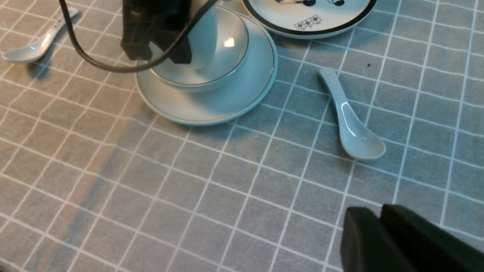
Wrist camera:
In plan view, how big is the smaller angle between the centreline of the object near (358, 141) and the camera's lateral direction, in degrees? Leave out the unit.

68

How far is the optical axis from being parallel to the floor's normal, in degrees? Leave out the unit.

27

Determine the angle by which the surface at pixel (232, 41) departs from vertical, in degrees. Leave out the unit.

80

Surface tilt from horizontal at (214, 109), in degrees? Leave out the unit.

13

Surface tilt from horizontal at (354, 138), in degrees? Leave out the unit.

19

